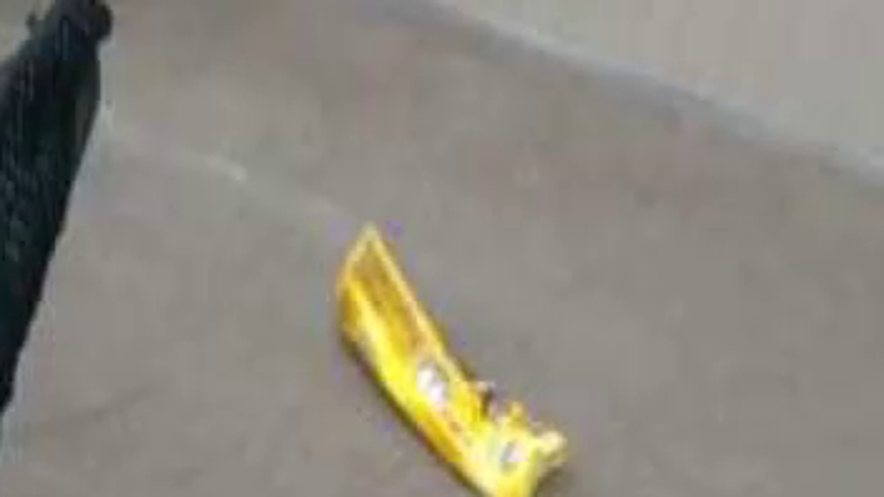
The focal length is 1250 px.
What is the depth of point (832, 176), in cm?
127.7
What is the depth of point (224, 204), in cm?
96.5
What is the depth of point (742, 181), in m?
1.226
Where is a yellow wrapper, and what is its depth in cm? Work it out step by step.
Pixel: (445, 410)
Endpoints: (341, 272), (538, 490)
Apparent span = sqrt((538 - 341)^2 + (490 - 272)^2) = 294 px
Physical span: about 18.2 cm
Distance from the camera = focal length * physical span / apparent span = 1250 * 18.2 / 294 = 77.4 cm
